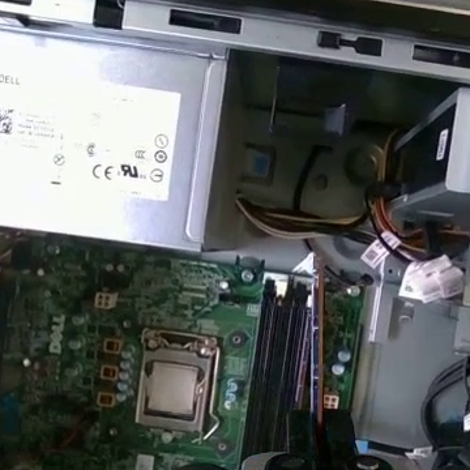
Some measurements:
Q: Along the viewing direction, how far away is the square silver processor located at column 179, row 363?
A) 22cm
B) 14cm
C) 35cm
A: C
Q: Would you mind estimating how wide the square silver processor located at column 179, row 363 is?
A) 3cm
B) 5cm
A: B
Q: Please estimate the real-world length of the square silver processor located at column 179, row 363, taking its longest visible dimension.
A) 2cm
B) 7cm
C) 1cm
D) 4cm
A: B
